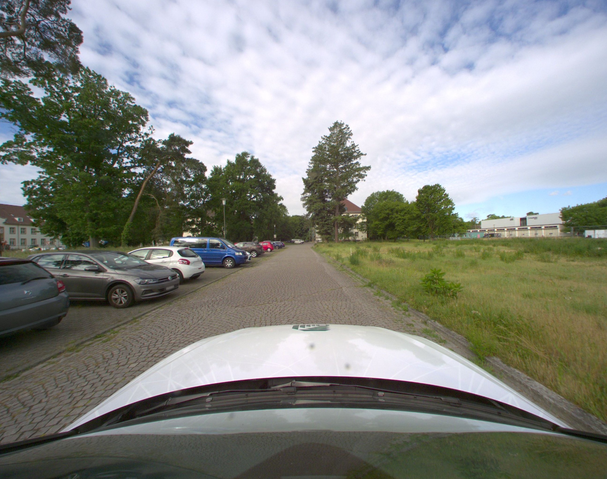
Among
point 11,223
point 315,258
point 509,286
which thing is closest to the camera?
point 509,286

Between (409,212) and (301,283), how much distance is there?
47918mm

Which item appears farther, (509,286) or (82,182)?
(82,182)

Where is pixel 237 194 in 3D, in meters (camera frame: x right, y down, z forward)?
(-19.98, -12.34, 64.86)

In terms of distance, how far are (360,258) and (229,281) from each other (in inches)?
301

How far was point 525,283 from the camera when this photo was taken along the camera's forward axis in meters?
6.45

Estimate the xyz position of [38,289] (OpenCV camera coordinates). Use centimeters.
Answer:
(-461, 87, 388)

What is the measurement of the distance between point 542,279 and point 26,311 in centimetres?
1248

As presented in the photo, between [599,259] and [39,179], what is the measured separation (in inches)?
3129

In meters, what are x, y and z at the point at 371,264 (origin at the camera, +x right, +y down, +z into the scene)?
(3.27, 1.31, 11.53)

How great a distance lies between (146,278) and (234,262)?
26.4 ft

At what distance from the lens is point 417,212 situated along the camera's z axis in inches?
1668

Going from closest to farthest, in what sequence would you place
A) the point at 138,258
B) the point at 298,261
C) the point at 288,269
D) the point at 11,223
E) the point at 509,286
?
1. the point at 509,286
2. the point at 138,258
3. the point at 288,269
4. the point at 298,261
5. the point at 11,223

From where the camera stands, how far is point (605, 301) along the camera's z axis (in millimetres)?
4751

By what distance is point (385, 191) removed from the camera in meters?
76.4

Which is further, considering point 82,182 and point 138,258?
point 82,182

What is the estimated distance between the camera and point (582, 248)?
12.0 metres

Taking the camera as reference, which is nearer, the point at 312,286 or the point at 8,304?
the point at 8,304

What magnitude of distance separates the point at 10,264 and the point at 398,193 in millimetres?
81508

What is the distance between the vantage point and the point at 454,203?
4190 cm

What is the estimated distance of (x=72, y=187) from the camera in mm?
32085

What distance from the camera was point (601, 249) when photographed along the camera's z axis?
11.5 metres

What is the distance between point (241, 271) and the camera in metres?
12.3
